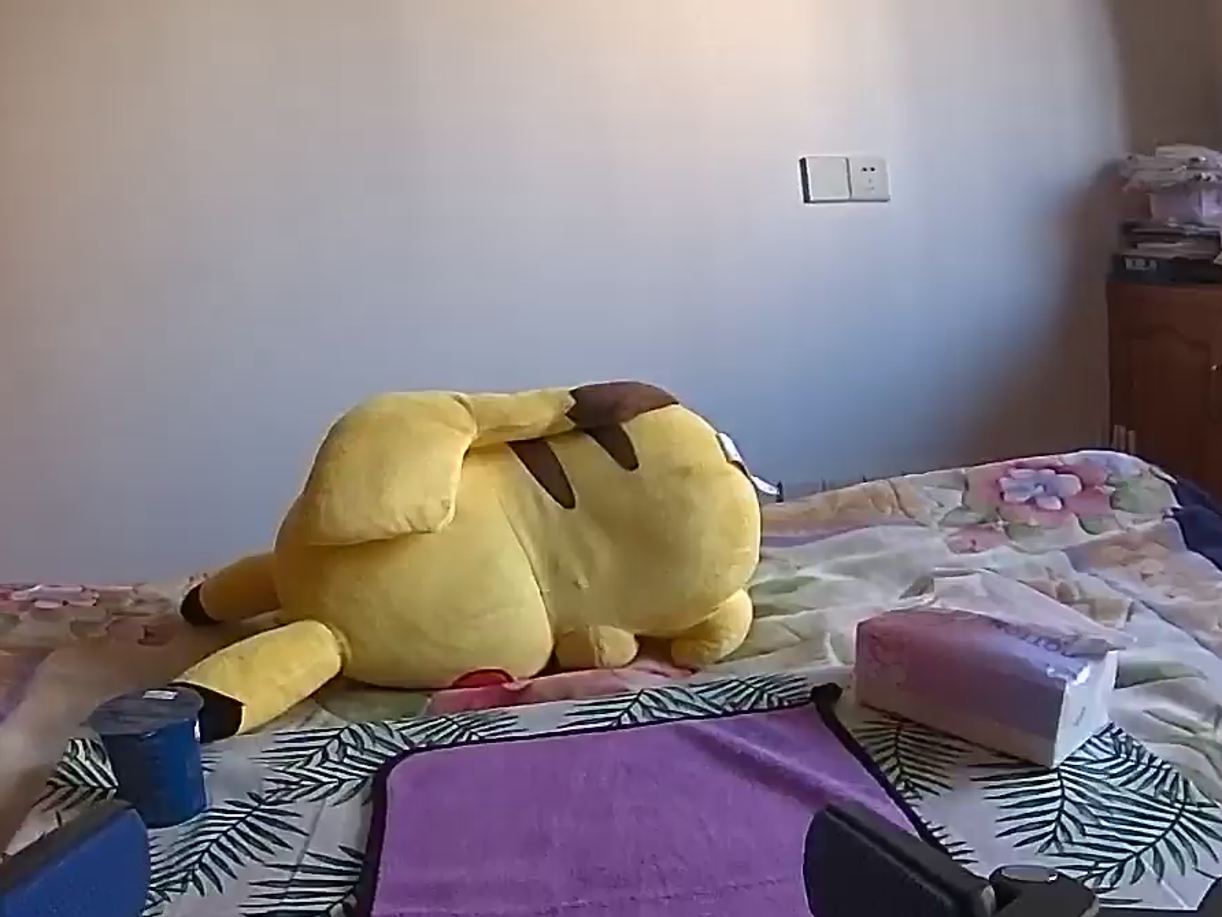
**Question:** Tell me which of the big yellow plush toy and the small blue cup is more distant from the lens.
**Answer:** The big yellow plush toy

**Question:** Not the pixel distance, the real one: how far is the bed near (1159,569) from the big yellow plush toy near (514,535)?
**Answer:** 64.7 cm

**Question:** Camera-to-leaf-print cloth range?
**Answer:** 53.4 cm

**Question:** Give an estimate of the distance between the leaf-print cloth near (255,858) and the purple towel near (611,858).
**Answer:** 19.3 cm

